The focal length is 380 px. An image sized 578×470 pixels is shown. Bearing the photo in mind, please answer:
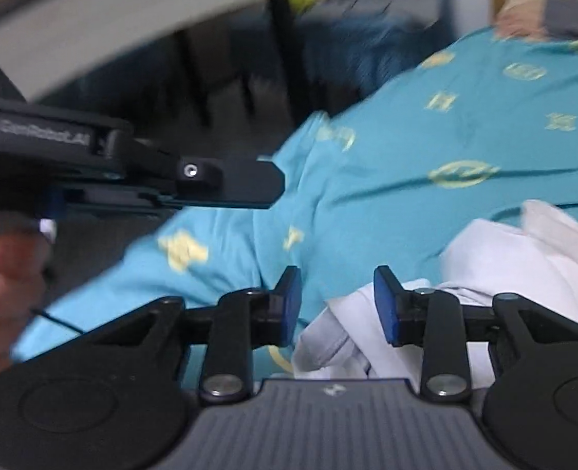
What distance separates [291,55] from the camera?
88.9cm

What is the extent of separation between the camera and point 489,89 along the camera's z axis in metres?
0.547

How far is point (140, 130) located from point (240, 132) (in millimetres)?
669

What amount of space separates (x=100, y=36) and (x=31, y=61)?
14.5 cm

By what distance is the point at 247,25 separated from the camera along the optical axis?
48.45 inches

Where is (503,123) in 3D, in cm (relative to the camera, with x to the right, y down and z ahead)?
(30.9, -15.6, 47.1)

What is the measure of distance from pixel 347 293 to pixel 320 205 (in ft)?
0.407

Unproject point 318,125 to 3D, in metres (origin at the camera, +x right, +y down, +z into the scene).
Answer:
(0.044, -0.164, 0.556)

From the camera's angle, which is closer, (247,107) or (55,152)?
(55,152)

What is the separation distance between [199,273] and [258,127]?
122.6 cm

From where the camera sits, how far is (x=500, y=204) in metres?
0.359

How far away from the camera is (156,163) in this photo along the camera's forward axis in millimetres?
119

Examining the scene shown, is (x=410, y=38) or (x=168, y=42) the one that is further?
(x=168, y=42)

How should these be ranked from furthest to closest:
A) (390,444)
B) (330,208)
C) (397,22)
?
(397,22)
(330,208)
(390,444)

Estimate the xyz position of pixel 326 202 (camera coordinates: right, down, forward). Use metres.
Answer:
(0.042, -0.037, 0.425)

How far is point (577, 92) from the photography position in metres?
0.483

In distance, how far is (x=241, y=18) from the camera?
1.298 metres

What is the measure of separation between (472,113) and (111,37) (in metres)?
0.663

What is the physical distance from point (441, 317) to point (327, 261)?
0.285 metres

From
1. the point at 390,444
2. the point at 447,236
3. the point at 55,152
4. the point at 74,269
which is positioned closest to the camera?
the point at 390,444

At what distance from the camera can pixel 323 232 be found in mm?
395

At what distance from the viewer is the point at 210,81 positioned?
1.847 m

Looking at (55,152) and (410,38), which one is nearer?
(55,152)
